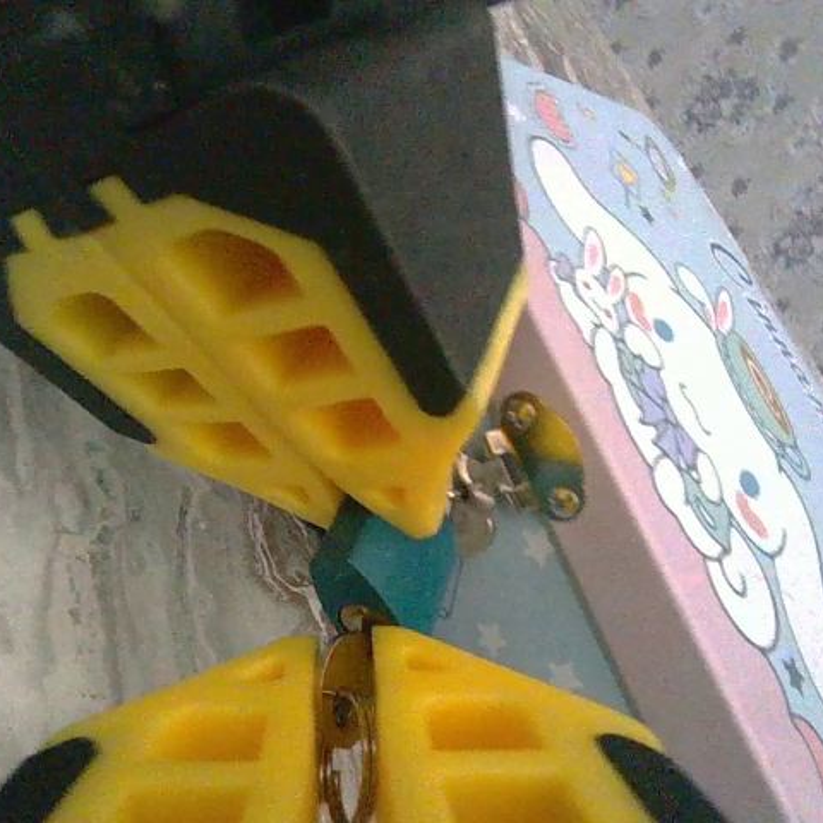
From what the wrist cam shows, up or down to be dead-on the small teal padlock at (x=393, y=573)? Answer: up
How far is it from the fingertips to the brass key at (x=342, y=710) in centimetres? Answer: 1.3
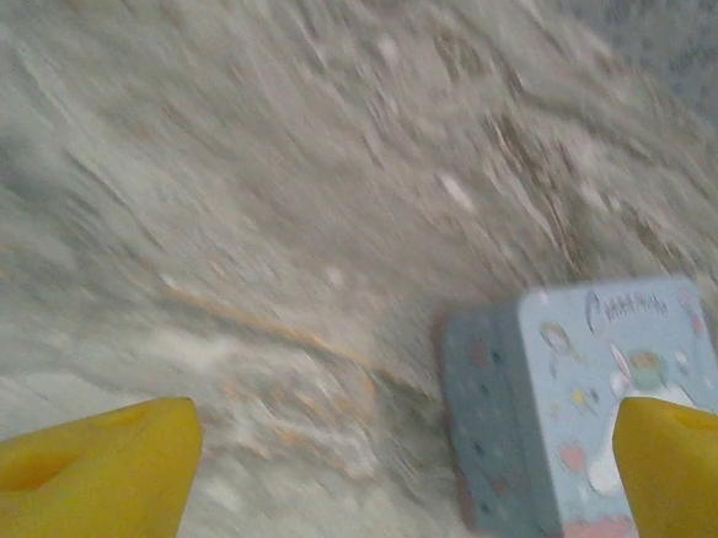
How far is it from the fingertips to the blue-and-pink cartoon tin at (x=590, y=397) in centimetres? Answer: 18.0
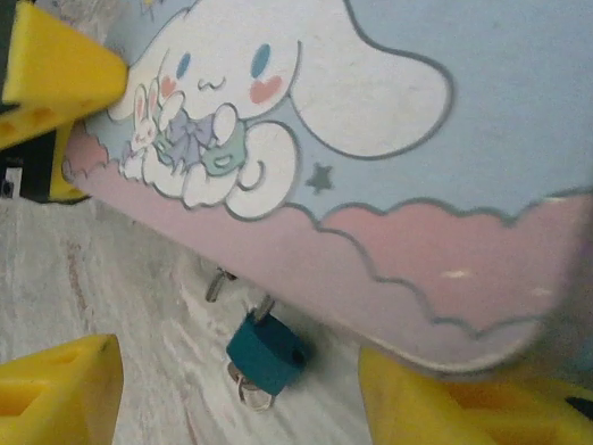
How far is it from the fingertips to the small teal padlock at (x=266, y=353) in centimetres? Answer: 5.2
